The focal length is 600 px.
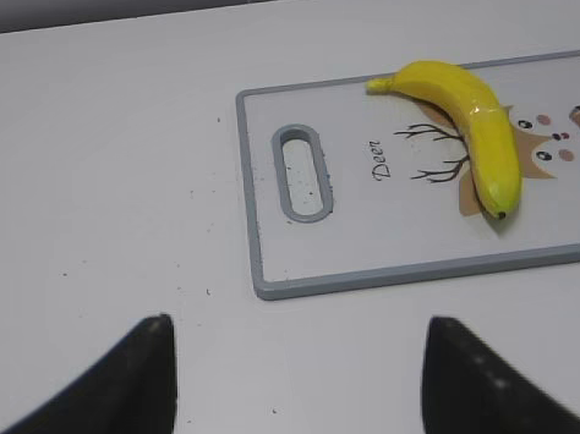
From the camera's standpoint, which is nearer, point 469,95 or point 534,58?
point 469,95

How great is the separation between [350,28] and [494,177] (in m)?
0.27

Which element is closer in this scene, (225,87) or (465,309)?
(465,309)

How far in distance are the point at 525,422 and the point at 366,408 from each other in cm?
29.6

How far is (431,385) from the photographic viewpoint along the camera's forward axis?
113mm

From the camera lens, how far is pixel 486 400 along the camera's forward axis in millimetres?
88

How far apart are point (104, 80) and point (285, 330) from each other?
1.096ft

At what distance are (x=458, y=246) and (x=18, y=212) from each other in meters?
0.34

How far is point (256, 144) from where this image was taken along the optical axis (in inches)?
20.31

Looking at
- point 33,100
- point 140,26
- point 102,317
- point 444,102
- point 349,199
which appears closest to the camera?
point 102,317

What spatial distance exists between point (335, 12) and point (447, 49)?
0.13 m

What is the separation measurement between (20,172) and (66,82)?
0.12 m

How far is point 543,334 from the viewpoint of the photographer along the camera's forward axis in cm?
39.1

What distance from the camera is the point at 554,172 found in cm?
47.3

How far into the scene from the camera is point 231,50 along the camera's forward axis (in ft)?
2.01

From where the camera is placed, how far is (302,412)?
14.34 inches

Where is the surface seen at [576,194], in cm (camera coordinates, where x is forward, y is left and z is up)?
(45.8, -21.7, 1.7)

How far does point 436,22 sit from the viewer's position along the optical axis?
628 millimetres

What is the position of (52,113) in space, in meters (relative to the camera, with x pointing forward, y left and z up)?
(0.558, 0.221, 0.097)

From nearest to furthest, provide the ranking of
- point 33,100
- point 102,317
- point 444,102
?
point 102,317 < point 444,102 < point 33,100

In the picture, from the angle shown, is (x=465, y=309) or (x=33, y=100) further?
(x=33, y=100)

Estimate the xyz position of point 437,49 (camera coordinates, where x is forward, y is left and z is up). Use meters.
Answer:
(0.597, -0.147, 0.167)

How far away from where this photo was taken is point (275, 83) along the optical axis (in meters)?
0.57
